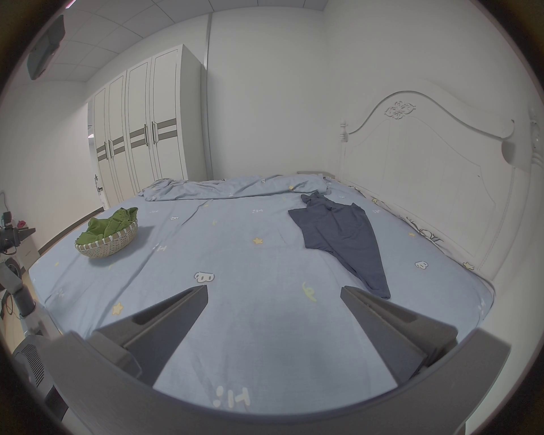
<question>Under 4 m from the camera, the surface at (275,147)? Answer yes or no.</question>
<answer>yes</answer>
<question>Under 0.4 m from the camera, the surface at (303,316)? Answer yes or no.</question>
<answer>yes</answer>
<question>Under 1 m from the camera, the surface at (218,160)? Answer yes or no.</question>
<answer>no</answer>
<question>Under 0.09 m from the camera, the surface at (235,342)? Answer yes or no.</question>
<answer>no</answer>
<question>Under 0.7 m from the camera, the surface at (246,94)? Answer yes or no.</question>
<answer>no</answer>
